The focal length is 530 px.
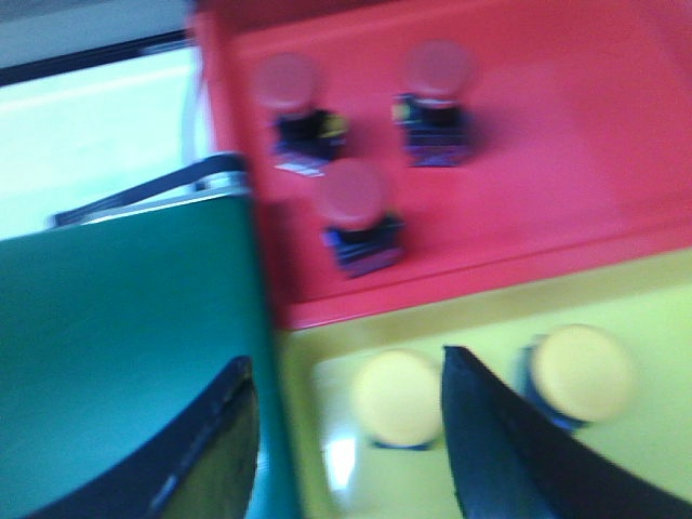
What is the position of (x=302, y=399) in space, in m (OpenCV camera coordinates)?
(-0.022, 0.082, 0.288)

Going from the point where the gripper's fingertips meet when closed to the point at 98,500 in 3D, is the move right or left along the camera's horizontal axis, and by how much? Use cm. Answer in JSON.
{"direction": "left", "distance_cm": 3.2}

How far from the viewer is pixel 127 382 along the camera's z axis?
0.766ft

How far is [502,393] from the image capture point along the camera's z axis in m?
0.092

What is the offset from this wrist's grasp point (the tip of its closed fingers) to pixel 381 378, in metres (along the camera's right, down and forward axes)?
(0.013, 0.022, 0.101)

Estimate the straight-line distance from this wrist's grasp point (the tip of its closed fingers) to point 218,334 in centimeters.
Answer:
13.5

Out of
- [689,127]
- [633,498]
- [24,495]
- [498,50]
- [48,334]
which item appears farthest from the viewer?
[498,50]

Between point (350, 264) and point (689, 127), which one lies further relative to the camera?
point (689, 127)

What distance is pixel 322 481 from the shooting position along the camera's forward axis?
10.82 inches

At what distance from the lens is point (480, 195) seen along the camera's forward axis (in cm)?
33.0

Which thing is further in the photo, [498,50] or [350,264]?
[498,50]

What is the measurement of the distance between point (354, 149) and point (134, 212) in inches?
5.82

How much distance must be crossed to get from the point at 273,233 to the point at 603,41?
26.2 cm

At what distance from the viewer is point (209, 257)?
0.252 m

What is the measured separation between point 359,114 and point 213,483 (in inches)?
12.40

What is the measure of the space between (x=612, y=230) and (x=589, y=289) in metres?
0.044

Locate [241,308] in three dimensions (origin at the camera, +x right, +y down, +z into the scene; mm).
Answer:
(-46, 28, 242)

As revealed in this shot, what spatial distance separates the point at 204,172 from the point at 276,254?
7.4 centimetres

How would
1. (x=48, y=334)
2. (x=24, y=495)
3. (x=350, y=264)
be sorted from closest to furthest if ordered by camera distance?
(x=24, y=495)
(x=48, y=334)
(x=350, y=264)

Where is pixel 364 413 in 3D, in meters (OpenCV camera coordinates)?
(0.009, 0.067, 0.214)

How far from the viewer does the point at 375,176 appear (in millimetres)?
252

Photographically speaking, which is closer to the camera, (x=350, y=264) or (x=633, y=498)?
(x=633, y=498)

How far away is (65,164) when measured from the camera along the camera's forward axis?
36.5 centimetres

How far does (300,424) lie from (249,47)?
0.268m

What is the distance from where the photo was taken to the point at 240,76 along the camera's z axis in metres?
0.379

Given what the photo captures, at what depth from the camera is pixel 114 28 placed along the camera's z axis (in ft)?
1.255

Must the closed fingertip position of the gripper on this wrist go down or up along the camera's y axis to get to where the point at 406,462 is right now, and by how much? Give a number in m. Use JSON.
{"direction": "down", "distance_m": 0.079}
